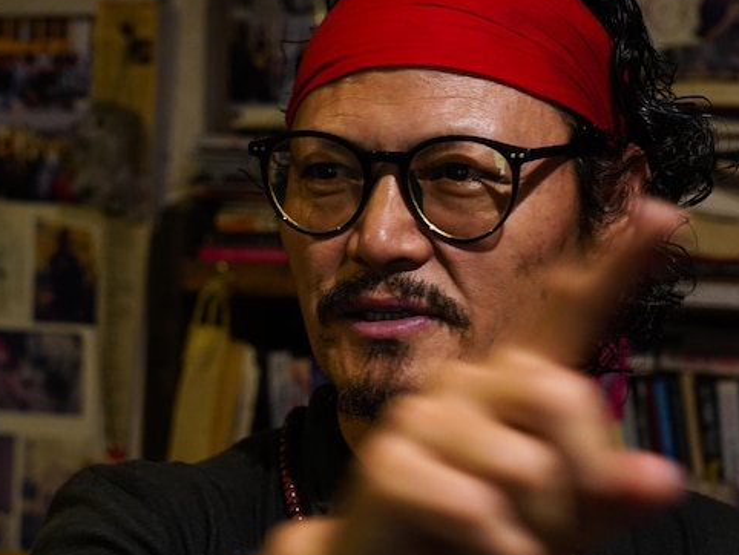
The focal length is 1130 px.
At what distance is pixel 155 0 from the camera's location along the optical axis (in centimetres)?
206

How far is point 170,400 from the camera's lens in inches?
71.5

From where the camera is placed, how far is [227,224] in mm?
1772

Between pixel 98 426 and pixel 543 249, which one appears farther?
pixel 98 426

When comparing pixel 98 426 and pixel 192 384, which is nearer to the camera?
pixel 192 384

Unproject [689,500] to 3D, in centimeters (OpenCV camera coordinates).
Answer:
(28, 20, 101)

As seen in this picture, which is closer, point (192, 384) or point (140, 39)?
point (192, 384)

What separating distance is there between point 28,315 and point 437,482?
189 centimetres

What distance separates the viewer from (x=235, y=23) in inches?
81.9

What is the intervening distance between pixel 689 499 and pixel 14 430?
59.8 inches

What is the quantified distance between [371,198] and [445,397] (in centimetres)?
47

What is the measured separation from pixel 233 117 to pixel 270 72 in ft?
0.34

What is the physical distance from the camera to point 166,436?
5.95 feet

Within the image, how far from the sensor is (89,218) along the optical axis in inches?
82.3

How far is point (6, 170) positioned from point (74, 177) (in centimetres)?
17

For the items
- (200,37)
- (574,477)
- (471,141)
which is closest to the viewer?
(574,477)

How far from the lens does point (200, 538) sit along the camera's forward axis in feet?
2.83

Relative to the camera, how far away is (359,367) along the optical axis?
2.85 ft

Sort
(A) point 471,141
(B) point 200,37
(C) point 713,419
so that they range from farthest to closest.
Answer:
1. (B) point 200,37
2. (C) point 713,419
3. (A) point 471,141

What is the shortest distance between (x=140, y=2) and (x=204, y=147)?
1.30 ft

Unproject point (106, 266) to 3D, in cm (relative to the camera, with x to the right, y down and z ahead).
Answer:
(-48, -2, 208)

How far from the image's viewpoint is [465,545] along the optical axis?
0.39 meters

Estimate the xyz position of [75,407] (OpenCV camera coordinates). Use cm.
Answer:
(-56, 25, 213)
